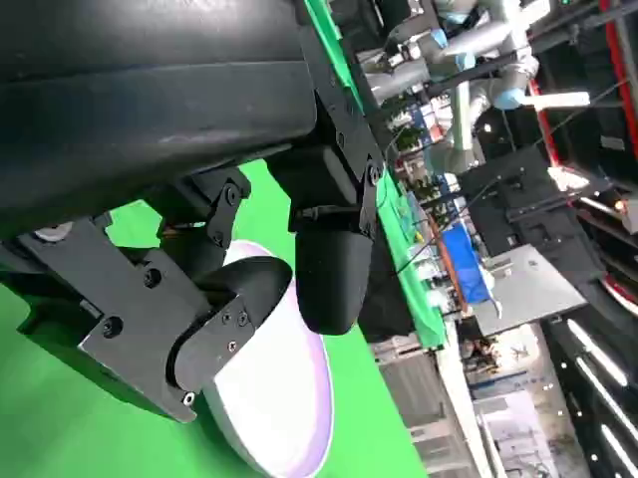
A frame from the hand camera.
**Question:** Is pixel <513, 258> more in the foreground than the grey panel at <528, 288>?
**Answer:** No

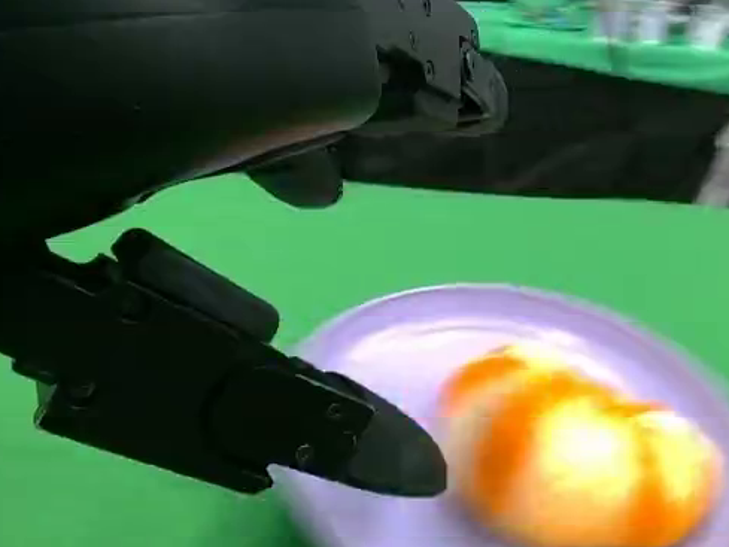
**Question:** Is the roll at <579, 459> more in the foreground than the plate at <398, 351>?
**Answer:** Yes

